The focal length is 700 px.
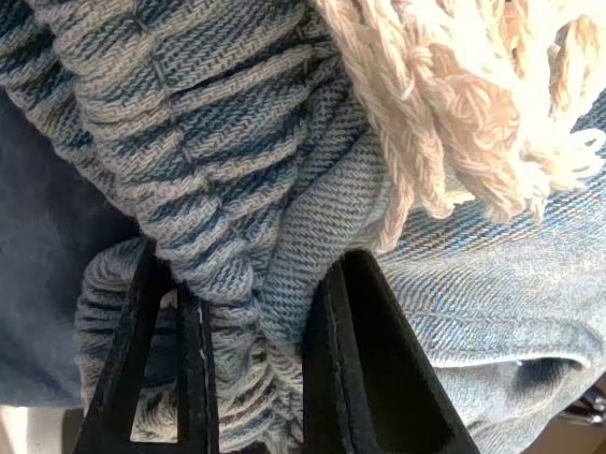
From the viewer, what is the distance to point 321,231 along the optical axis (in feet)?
0.367

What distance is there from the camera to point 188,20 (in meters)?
0.094

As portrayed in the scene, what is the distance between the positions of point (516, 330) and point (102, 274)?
0.095m

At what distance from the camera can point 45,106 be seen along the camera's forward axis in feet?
0.320

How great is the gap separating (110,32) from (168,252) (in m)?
0.034

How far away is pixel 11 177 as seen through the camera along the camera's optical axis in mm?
110

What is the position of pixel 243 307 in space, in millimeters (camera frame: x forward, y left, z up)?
(114, 10, -13)

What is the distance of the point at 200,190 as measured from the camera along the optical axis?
0.341ft

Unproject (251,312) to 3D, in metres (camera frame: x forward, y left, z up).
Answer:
(0.114, 0.009, -0.014)

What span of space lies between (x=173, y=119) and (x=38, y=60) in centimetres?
2.0

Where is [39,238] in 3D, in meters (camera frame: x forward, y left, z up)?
(0.120, 0.047, -0.002)

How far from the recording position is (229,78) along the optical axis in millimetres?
99

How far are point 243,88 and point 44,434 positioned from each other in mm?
436

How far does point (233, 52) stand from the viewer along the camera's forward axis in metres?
0.098

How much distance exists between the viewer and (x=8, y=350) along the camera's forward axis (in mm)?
129

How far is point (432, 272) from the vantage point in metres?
0.142

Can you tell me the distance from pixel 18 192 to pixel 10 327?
30 mm
